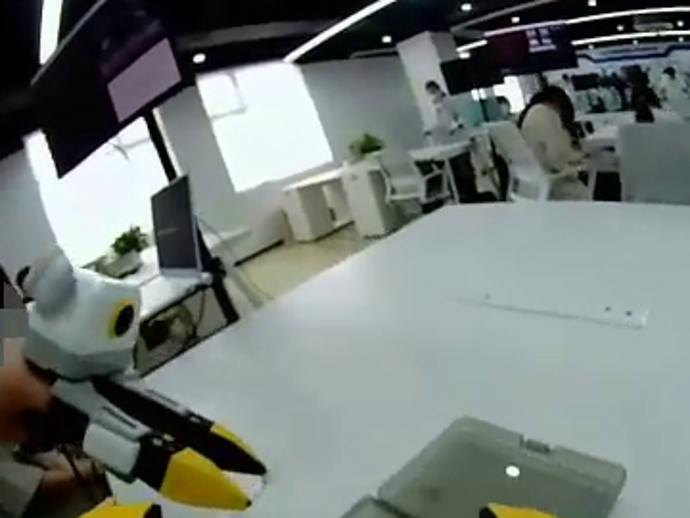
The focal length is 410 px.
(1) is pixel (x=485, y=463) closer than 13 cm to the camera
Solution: No
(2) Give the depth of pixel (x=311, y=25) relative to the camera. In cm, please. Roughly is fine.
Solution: 482 cm
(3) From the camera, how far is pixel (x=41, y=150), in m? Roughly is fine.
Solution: 3.74 m
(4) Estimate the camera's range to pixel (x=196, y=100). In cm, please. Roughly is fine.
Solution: 481 cm
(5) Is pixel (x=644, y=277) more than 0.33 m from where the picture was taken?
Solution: Yes
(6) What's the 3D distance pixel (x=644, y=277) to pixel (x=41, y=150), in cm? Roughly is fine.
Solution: 536 cm
